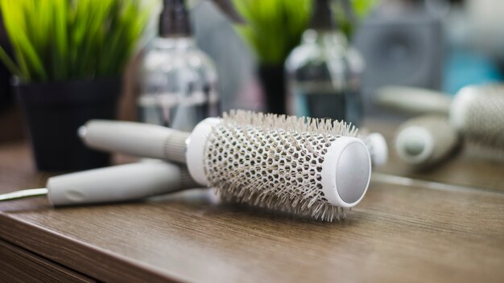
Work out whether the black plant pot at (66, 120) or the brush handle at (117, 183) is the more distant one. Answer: The black plant pot.
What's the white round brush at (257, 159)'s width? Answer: About 2.4 inches.
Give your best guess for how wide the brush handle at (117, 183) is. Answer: About 1.0 inches.
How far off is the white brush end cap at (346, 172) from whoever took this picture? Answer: About 22.6 inches.
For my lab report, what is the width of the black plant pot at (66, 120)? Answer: About 4.0 inches.
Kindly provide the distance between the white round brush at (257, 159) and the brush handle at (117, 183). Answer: About 4.7 inches.
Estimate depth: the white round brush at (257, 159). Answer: About 23.5 inches.
